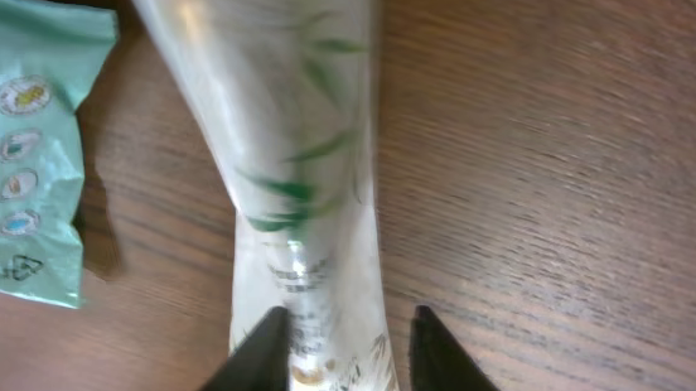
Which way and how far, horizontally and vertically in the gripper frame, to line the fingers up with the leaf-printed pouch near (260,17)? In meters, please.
The sideways and vertical offset from the gripper's axis to the leaf-printed pouch near (260,17) is 0.020 meters to the left and 0.066 meters up.
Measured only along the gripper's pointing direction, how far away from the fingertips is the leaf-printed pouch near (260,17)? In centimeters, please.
About 3.1 centimeters.
